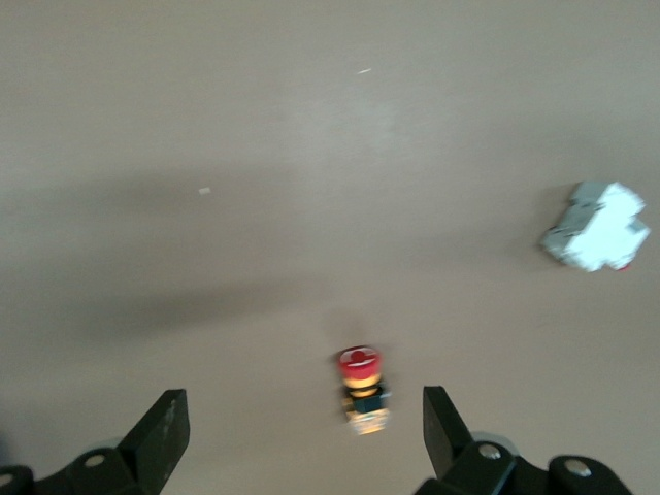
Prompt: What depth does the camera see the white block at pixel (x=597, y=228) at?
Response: 0.368 m

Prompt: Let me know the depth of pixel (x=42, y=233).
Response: 0.317 m

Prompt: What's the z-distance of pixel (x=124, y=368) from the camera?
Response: 0.351 m

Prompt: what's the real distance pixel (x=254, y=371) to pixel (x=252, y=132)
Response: 0.216 m

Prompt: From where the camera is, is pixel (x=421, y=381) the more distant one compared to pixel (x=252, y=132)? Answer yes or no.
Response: Yes

